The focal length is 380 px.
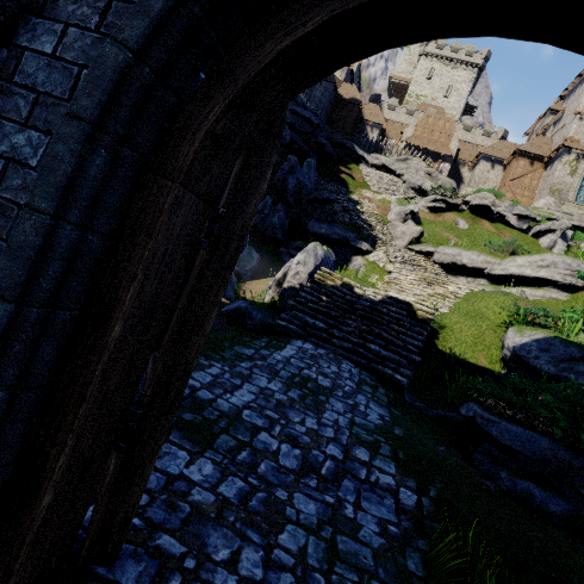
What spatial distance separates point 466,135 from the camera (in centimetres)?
5726

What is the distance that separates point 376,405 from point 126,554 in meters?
5.38

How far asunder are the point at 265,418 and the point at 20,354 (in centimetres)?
401

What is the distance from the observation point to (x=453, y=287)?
55.2 ft

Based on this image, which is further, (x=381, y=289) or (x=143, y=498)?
(x=381, y=289)

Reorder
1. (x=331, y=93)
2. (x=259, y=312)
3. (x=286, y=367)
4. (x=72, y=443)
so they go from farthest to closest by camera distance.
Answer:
(x=331, y=93) > (x=259, y=312) > (x=286, y=367) > (x=72, y=443)

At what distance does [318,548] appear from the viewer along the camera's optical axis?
3289 mm

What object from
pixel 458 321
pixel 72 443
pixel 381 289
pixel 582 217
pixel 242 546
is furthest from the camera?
pixel 582 217

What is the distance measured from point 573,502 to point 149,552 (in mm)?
5949

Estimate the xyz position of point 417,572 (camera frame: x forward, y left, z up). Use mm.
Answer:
(3520, -1107, -2450)

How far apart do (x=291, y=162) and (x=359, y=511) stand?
84.8 feet

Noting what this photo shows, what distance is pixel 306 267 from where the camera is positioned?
12.5 m

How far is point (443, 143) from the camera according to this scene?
4365 cm

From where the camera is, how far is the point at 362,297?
1226cm

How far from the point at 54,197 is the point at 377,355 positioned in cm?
930

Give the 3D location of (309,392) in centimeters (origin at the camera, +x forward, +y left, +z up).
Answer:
(660, -30, -169)

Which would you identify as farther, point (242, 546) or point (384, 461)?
point (384, 461)

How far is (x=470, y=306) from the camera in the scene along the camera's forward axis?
14494 mm

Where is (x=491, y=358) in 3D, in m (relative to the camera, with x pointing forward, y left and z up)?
(12.05, -6.23, -2.02)

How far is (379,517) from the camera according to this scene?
4.17 metres

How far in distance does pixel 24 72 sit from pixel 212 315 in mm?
1573

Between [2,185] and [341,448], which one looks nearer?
[2,185]

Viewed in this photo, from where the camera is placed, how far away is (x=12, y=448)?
1.68 m
